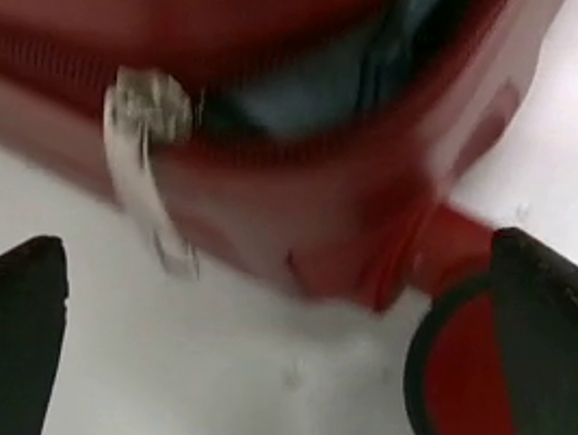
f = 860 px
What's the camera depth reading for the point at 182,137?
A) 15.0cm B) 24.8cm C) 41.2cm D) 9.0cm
A
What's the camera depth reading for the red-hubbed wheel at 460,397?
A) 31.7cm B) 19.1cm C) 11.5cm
B
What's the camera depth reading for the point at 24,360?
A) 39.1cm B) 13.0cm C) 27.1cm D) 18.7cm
B
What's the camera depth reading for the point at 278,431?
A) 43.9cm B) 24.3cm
B
